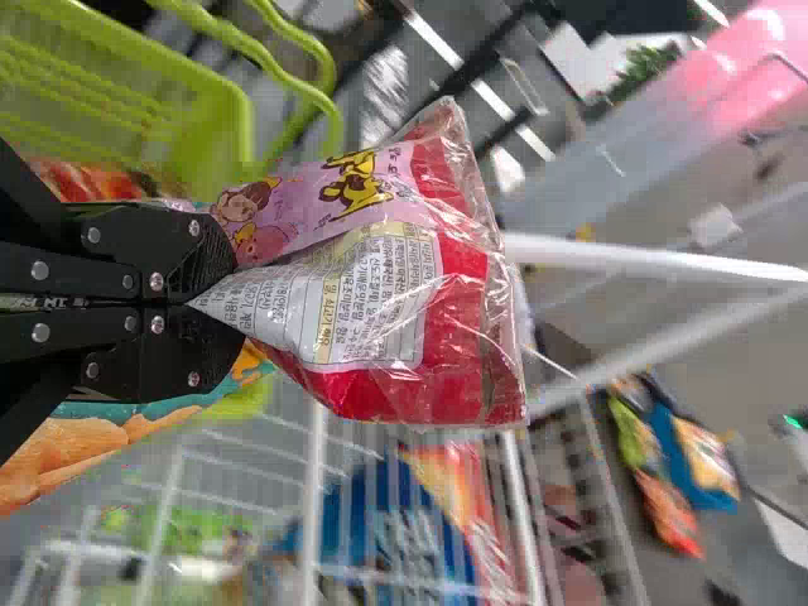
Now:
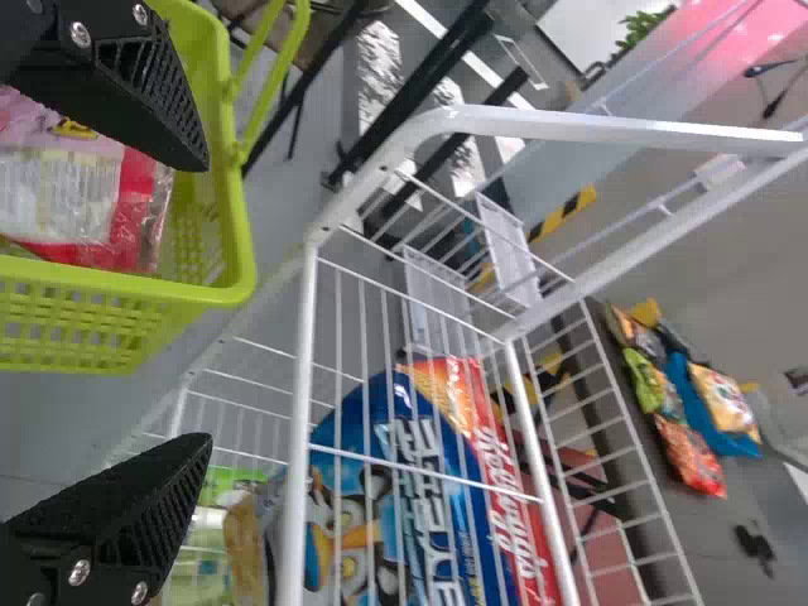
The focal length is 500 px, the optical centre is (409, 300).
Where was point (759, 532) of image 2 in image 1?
[731, 590]
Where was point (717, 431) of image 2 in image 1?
[697, 488]
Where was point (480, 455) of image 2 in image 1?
[474, 551]
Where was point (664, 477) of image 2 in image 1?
[641, 530]
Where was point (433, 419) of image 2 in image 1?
[431, 515]
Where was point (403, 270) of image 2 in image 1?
hidden
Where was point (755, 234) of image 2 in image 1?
[744, 293]
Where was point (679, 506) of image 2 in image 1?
[654, 563]
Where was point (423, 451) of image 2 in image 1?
[421, 549]
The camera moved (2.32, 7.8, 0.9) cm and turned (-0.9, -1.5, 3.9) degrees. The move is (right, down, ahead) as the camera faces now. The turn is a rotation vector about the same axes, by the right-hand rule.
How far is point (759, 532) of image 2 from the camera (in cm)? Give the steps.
In image 1: (731, 590)
Lens distortion: small
Without the rotation = (731, 590) rotated by (0.9, 1.5, -3.9) degrees = (766, 562)
Shift in y = 562 - 532 = 30 px
Pixels from centre = 562 - 300 = 262 px
Depth = (focal length * move down - pixels from centre * move ahead) / shift = (500 * 7.8 - 262 * 0.9) / 30 = (3900 - 235.8) / 30 = 3664.2 / 30 = 122.1 cm
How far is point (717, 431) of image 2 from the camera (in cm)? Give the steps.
In image 1: (697, 488)
Lens distortion: small
Without the rotation = (697, 488) rotated by (0.9, 1.5, -3.9) degrees = (725, 461)
Shift in y = 461 - 431 = 30 px
Pixels from centre = 461 - 300 = 161 px
Depth = (focal length * move down - pixels from centre * move ahead) / shift = (500 * 7.8 - 161 * 0.9) / 30 = (3900 - 144.9) / 30 = 3755.1 / 30 = 125.2 cm
